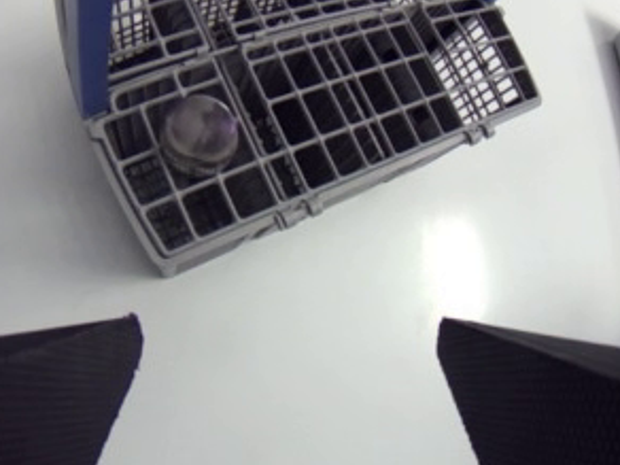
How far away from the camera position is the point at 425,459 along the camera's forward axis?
1.015ft

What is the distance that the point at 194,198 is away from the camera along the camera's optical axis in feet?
0.581

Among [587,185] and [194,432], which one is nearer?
[194,432]

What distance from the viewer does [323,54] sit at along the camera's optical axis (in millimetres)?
204

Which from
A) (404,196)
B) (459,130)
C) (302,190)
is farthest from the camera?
(404,196)

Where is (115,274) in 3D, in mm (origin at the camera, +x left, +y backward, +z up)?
(116, -272, -26)

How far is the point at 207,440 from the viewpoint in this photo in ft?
0.889

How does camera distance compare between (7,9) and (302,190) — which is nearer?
(302,190)

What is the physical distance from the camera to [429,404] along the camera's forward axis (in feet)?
1.040

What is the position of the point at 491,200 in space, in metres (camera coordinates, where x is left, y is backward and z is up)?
(-0.143, -0.360, 0.024)

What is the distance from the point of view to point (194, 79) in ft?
0.600

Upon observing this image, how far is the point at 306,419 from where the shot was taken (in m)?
0.291

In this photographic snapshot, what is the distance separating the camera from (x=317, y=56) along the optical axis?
206 mm

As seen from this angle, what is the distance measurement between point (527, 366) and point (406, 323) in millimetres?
256

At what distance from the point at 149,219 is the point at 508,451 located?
14.0 cm

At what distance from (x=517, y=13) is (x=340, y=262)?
31.8cm

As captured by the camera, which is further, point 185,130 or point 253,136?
point 253,136

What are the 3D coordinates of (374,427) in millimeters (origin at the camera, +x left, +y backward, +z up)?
(-44, -303, -131)

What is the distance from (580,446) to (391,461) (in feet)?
0.911

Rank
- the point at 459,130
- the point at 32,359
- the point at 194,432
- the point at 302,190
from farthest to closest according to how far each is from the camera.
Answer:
the point at 194,432, the point at 459,130, the point at 302,190, the point at 32,359

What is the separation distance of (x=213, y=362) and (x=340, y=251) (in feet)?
0.356

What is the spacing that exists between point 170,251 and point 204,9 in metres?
0.109

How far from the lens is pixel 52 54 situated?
11.01 inches
